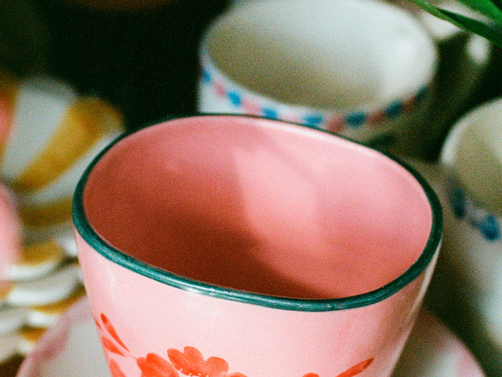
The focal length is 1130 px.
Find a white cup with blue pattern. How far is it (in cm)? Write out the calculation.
Pixel: (321, 64)
Edges: (200, 53), (432, 74)
Apparent size = √((432 − 200)² + (74 − 53)²) = 233 px
Actual size ≈ 8.8 cm
Distance = focal length × actual size / apparent size = 1130 × 8.8 / 233 = 42.7 cm
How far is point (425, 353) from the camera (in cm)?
35.9
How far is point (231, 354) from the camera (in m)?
0.274
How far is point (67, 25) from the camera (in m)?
0.418
